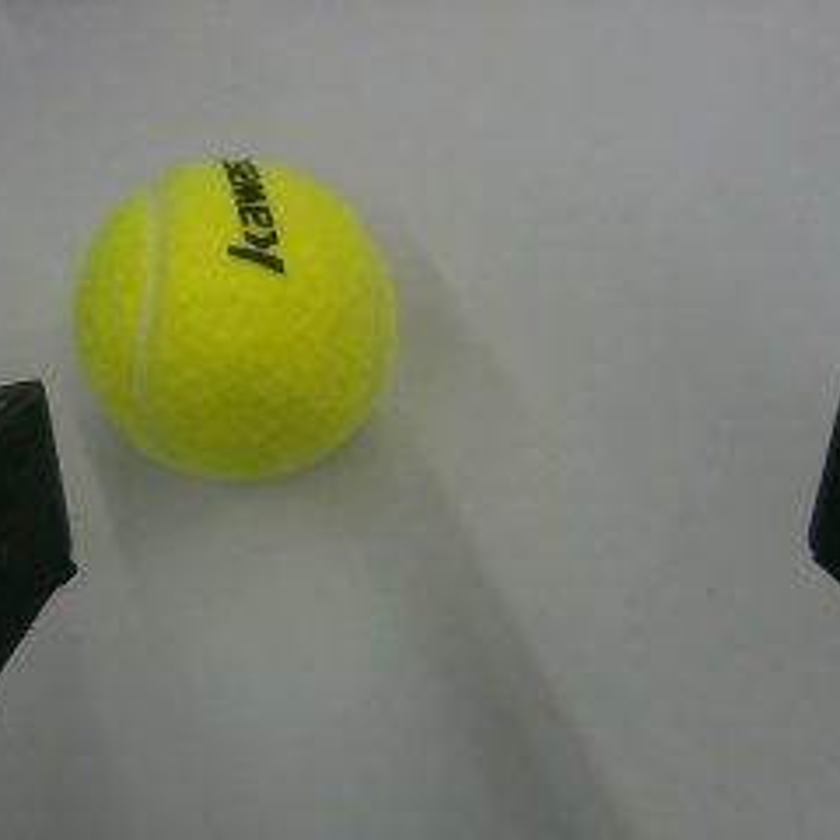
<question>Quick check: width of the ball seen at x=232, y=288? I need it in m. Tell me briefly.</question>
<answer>The estimated width of the ball seen at x=232, y=288 is 0.06 meters.</answer>
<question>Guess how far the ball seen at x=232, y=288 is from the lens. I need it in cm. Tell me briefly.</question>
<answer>Looking through the camera, the ball seen at x=232, y=288 is about 13 centimeters away.</answer>
